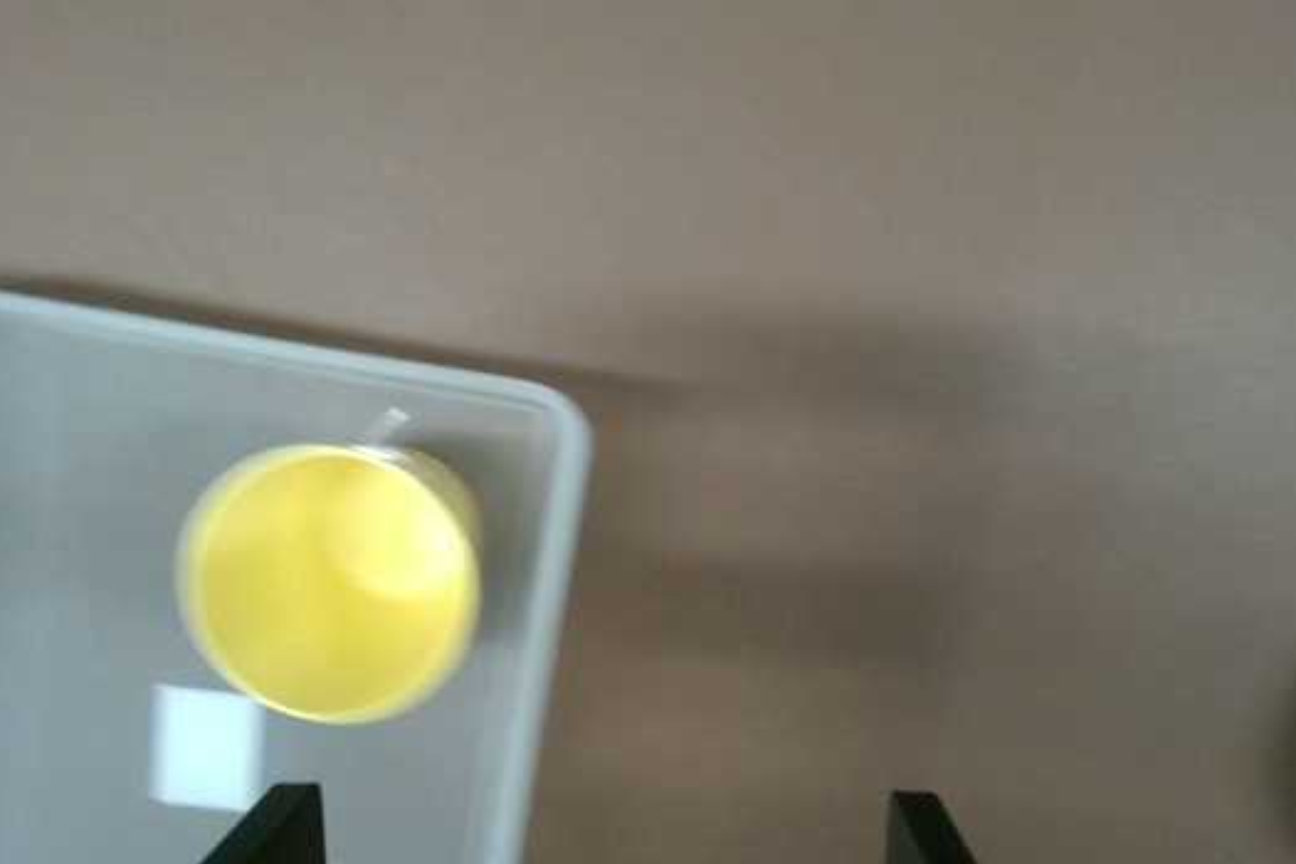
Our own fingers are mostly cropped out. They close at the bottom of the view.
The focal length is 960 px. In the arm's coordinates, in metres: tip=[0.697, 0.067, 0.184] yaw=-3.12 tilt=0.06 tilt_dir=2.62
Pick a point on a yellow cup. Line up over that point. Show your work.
Yellow cup: at (329, 569)
Where the gripper would land: (616, 592)
Gap right in the image ~ -0.098 m
Gap up in the image ~ 0.015 m
Image right, in the arm's axes = (cos(yaw), sin(yaw)) = (cos(-3.12), sin(-3.12)) = (-1.000, -0.022)
Image up, in the arm's axes = (-sin(yaw), cos(yaw)) = (0.022, -1.000)
Move = gap right * image right + gap up * image up = -0.098 * (-1.000, -0.022) + 0.015 * (0.022, -1.000) = (0.098, -0.013) m
Target = tip + move = (0.697, 0.067) + (0.098, -0.013) = (0.795, 0.054) m
Length of the move = sqrt(0.098**2 + (-0.013)**2) = 0.099 m
Lined up before the move (within 0.02 m)? 0.099 >= 0.02, so no
